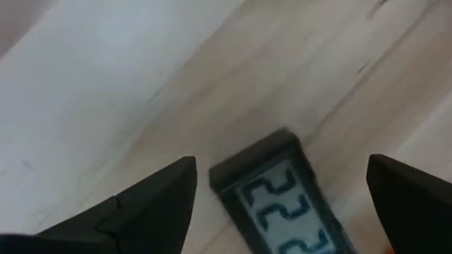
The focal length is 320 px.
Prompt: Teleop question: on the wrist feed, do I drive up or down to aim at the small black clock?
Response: down

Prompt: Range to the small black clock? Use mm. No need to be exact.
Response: 119 millimeters

